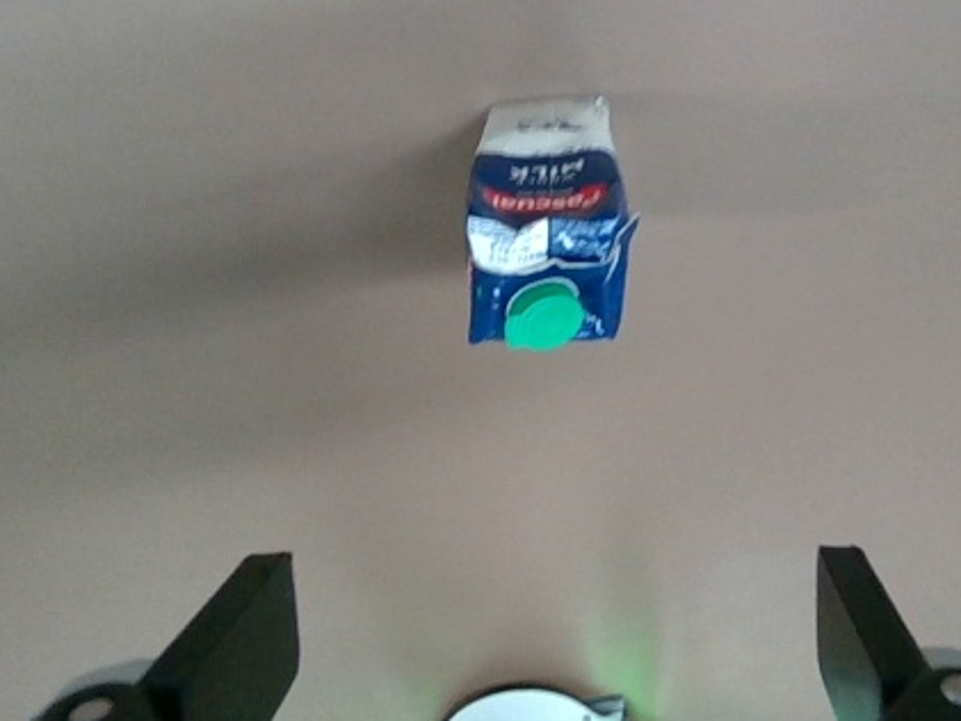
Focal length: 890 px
How much should the end effector move right or left, up or down, and forward or back to get to the green cap @ (546, 316)? I need it in cm. No need to be exact.
Roughly 2 centimeters left, 0 centimeters up and 21 centimeters forward.

